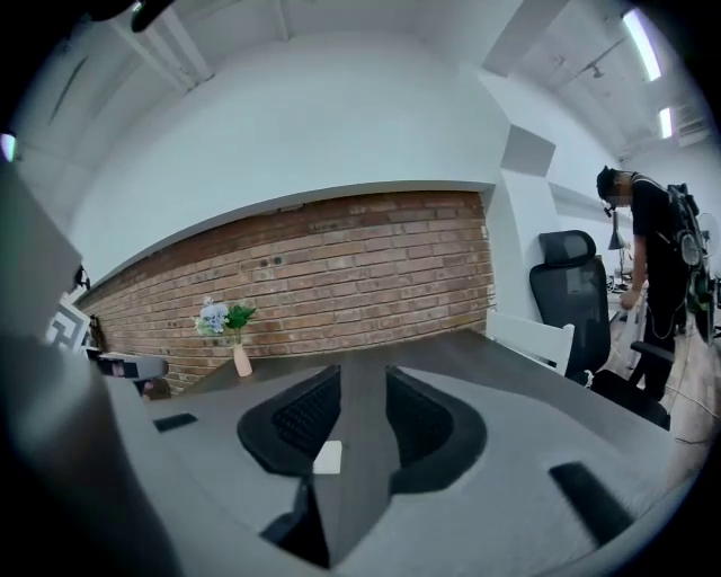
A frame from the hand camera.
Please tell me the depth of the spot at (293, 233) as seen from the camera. 72cm.
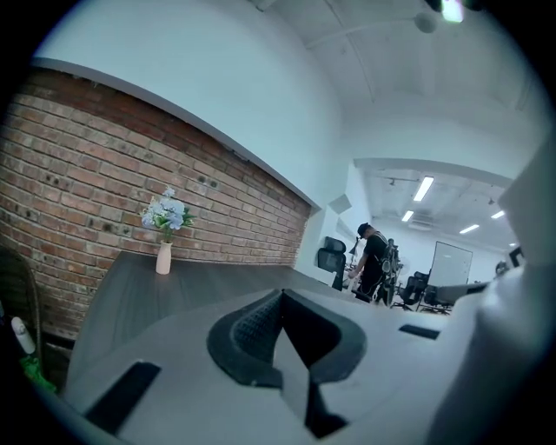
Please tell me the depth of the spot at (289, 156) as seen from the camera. 88cm.
